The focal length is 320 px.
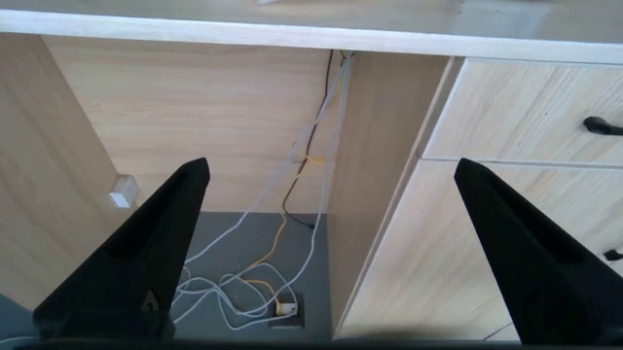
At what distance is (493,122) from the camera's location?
0.353 meters

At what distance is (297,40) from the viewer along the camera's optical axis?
284 mm

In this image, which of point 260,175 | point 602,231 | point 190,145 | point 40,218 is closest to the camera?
point 602,231

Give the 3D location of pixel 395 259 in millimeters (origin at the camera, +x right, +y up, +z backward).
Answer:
(155, -133, -589)

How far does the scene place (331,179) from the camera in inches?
43.04

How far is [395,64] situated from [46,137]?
0.835m

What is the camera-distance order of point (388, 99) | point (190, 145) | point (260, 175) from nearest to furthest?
point (388, 99) → point (190, 145) → point (260, 175)

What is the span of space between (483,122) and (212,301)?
980 millimetres

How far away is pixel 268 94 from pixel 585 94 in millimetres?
674

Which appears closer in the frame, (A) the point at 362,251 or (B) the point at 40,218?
(A) the point at 362,251

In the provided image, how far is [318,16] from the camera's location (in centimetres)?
28.6

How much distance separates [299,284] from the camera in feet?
3.608

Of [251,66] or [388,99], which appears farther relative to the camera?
[251,66]

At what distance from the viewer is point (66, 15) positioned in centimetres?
26.2

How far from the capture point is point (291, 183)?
1128 mm

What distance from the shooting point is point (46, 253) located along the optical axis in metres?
0.805

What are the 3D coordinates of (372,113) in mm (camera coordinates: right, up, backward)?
(112, 134, -586)

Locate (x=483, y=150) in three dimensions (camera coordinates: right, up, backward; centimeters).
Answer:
(20.9, 4.4, -38.8)

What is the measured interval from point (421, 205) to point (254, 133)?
617mm

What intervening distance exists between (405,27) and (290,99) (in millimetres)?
605

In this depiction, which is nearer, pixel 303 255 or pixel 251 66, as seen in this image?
pixel 251 66

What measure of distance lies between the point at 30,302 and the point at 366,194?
850 mm

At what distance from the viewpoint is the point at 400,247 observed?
557 millimetres
